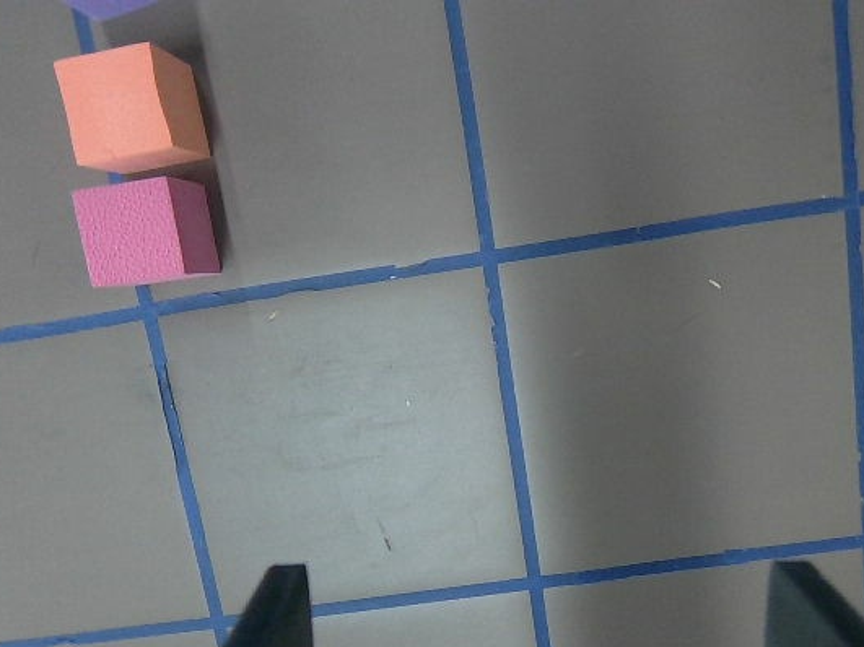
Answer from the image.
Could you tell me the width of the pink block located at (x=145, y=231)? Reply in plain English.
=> The pink block located at (x=145, y=231) measures 79 mm across.
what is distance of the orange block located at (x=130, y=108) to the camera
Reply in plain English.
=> In camera coordinates, the orange block located at (x=130, y=108) has a depth of 451 mm.
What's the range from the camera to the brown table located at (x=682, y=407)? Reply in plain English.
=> The estimated depth of the brown table from the camera is 528 mm.
